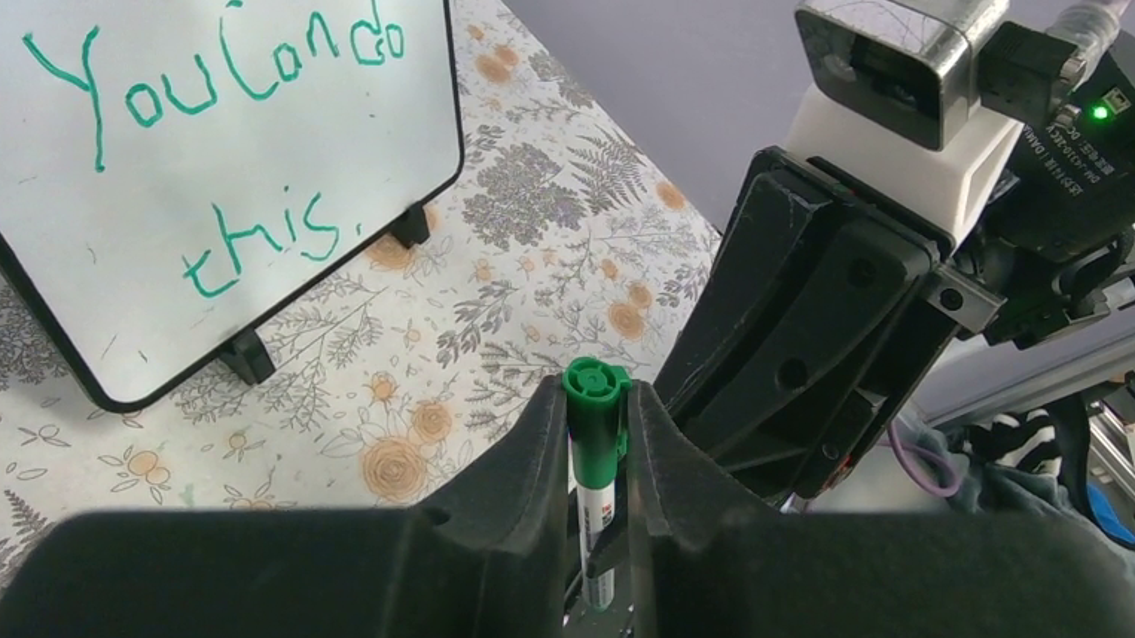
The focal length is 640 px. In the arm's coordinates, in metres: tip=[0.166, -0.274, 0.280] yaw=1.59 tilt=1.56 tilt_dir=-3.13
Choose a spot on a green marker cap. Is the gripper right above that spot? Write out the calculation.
Green marker cap: at (597, 381)
Going straight down, the gripper lands at: (307, 627)
Error right in the picture ≈ -0.009 m, ignoring height (the point only appears right of the landing spot because of the viewpoint)
Error up in the picture ≈ -0.008 m, ignoring height (the point only appears above the landing spot because of the viewpoint)
Picture right, in the arm's axes = (cos(yaw), sin(yaw)) = (cos(1.59), sin(1.59)) = (-0.019, 1.000)
Picture up, in the arm's axes = (-sin(yaw), cos(yaw)) = (-1.000, -0.019)
Move = error right × picture right + error up × picture up = -0.009 × (-0.019, 1.000) + (-0.008) × (-1.000, -0.019) = (0.008, -0.009) m
Target = tip + move = (0.166, -0.274) + (0.008, -0.009) = (0.174, -0.283) m
Length of the move = √(0.008² + (-0.009)²) = 0.012 m
Lined up (within 0.02 m)? 0.012 < 0.02, so yes
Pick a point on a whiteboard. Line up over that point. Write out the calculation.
Whiteboard: at (220, 106)
Going straight down, the gripper lands at: (307, 627)
Error right in the picture ≈ -0.129 m
Error up in the picture ≈ 0.189 m
Picture right, in the arm's axes = (cos(yaw), sin(yaw)) = (cos(1.59), sin(1.59)) = (-0.019, 1.000)
Picture up, in the arm's axes = (-sin(yaw), cos(yaw)) = (-1.000, -0.019)
Move = error right × picture right + error up × picture up = -0.129 × (-0.019, 1.000) + 0.189 × (-1.000, -0.019) = (-0.187, -0.133) m
Target = tip + move = (0.166, -0.274) + (-0.187, -0.133) = (-0.021, -0.407) m
Length of the move = √((-0.187)² + (-0.133)²) = 0.229 m
Lined up before the move (within 0.02 m)? 0.229 ≥ 0.02, so no
